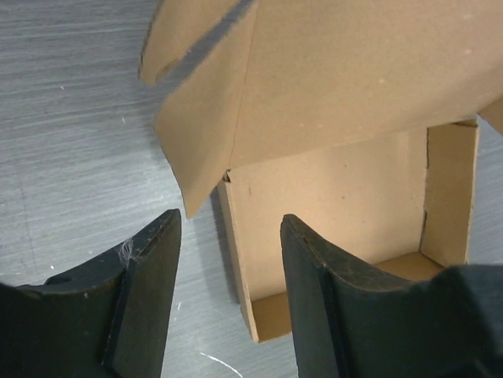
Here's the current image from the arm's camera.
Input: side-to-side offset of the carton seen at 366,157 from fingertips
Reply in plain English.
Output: Lining my fingers up with the carton seen at 366,157 takes a sideways move of 0.154 m right.
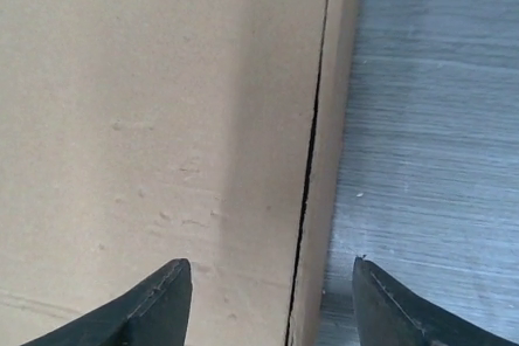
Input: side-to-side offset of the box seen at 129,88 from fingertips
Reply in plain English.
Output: Lining my fingers up with the box seen at 129,88 takes a sideways move of 0.056 m left.
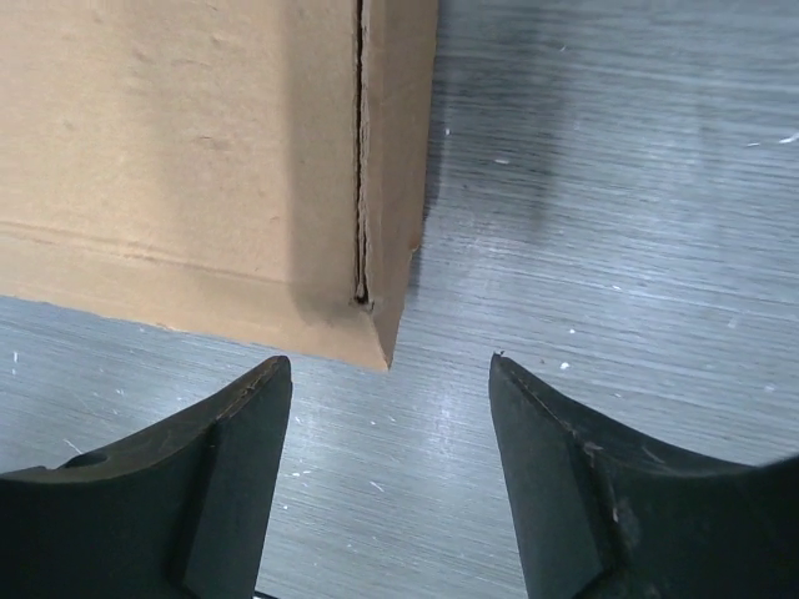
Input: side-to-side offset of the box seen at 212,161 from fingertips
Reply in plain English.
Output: Lining my fingers up with the box seen at 212,161 takes a sideways move of 0.047 m left.
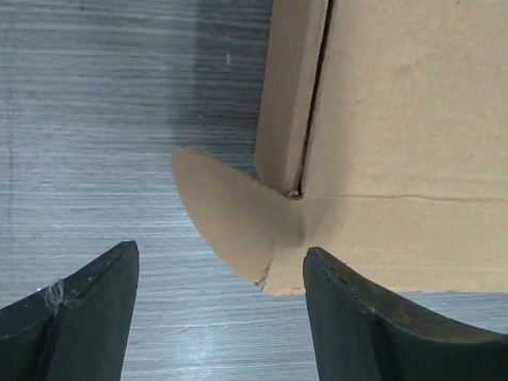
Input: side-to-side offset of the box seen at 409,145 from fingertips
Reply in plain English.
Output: Lining my fingers up with the box seen at 409,145 takes a sideways move of 0.066 m right.
